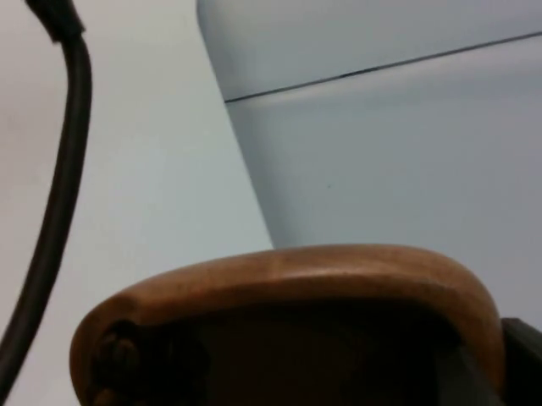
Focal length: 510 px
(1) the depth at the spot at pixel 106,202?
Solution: Approx. 40.9 centimetres
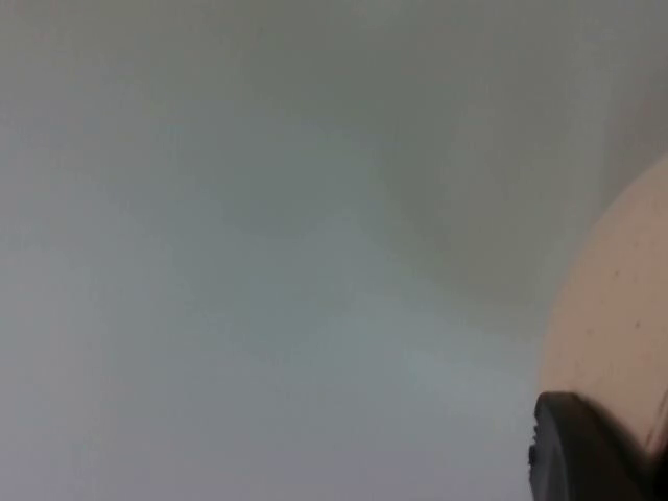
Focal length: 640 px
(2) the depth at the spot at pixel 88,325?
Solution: Approx. 23.8 centimetres
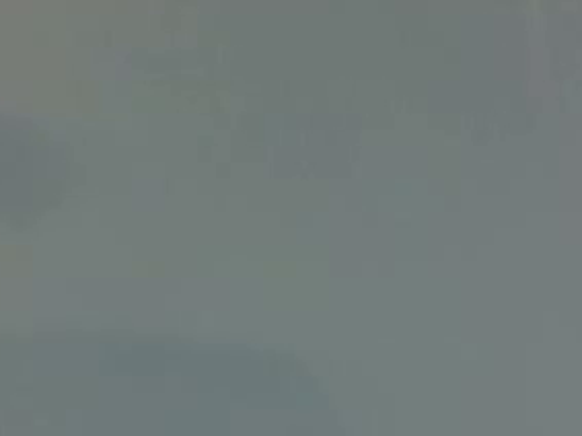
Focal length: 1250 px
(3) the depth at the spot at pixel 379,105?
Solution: Approx. 60.5 centimetres
